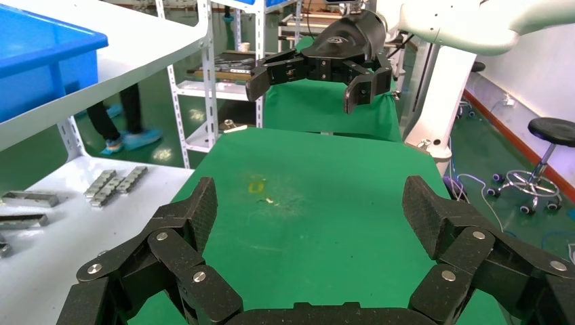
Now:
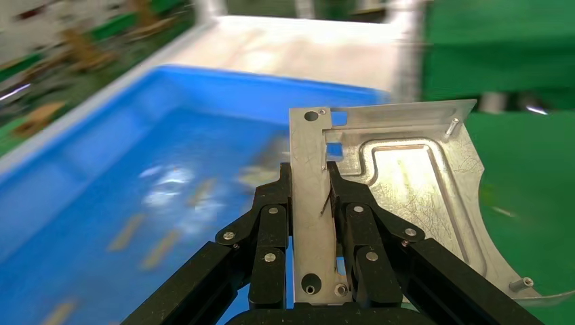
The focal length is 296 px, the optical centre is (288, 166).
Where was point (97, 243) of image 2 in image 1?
out of view
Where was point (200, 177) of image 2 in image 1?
out of view
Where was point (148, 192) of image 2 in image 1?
out of view
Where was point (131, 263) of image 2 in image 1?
out of view
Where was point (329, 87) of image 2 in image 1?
[50, 21]
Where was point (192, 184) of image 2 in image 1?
out of view
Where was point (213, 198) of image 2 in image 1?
out of view
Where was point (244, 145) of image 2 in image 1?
out of view
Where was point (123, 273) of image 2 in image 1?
out of view
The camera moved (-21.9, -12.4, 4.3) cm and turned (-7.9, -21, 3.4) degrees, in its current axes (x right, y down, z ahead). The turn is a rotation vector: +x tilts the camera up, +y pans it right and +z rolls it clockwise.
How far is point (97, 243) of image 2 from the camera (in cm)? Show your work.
Match in image 1: out of view, so can't triangulate
Depth ~ 34.5 cm
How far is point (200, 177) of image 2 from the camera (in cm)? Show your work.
Match in image 1: out of view, so can't triangulate
Depth ~ 40.5 cm
